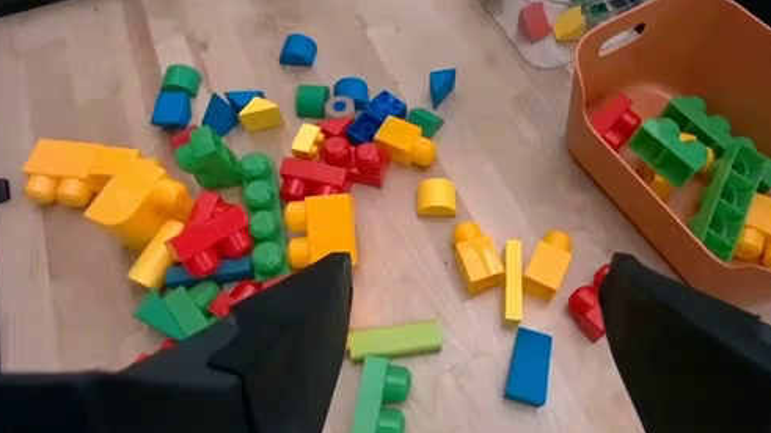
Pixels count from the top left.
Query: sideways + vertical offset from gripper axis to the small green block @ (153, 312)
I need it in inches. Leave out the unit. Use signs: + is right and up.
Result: -9.4, -7.3
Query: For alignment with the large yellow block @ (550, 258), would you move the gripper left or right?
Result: right
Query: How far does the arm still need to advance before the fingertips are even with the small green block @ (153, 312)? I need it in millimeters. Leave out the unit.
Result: 249
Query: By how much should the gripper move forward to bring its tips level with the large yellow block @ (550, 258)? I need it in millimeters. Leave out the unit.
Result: 293
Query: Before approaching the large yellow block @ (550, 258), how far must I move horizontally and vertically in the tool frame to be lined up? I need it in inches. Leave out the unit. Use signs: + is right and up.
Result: 3.6, -6.3
